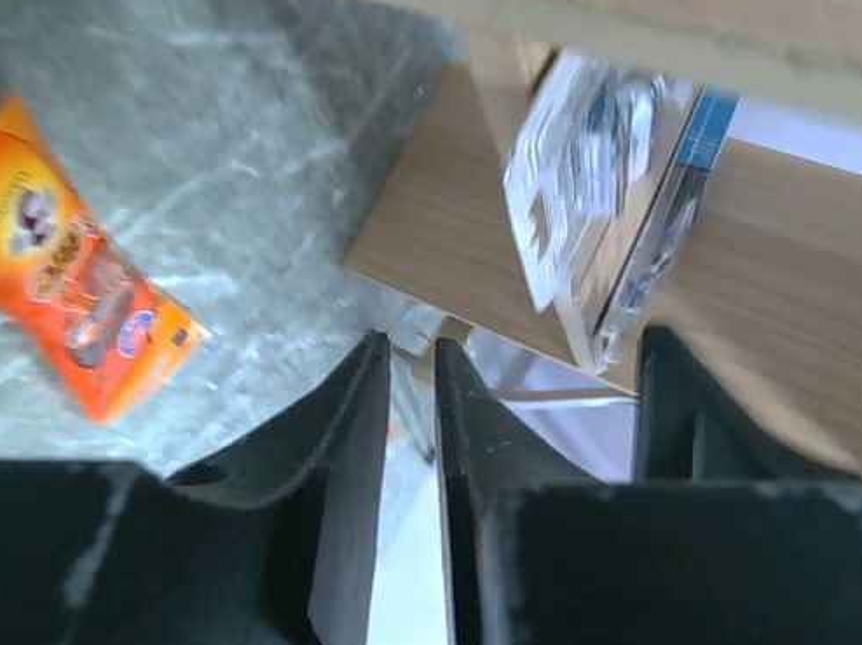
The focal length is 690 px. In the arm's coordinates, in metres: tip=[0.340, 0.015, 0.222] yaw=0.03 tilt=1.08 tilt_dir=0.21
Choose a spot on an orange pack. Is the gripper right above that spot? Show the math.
Orange pack: pixel (0, 217)
Going straight down, the gripper lands: left of the image
Offset right in the image ≈ 0.008 m
Offset up in the image ≈ -0.035 m
Image right, in the arm's axes = (cos(yaw), sin(yaw)) = (cos(0.03), sin(0.03)) = (1.000, 0.030)
Image up, in the arm's axes = (-sin(yaw), cos(yaw)) = (-0.030, 1.000)
Move = offset right × image right + offset up × image up = 0.008 × (1.000, 0.030) + (-0.035) × (-0.030, 1.000) = (0.009, -0.035) m
New position = tip + move = (0.340, 0.015) + (0.009, -0.035) = (0.349, -0.020) m
Distance to move = √(0.009² + (-0.035)²) = 0.036 m
Lined up (within 0.02 m)? 0.036 ≥ 0.02, so no
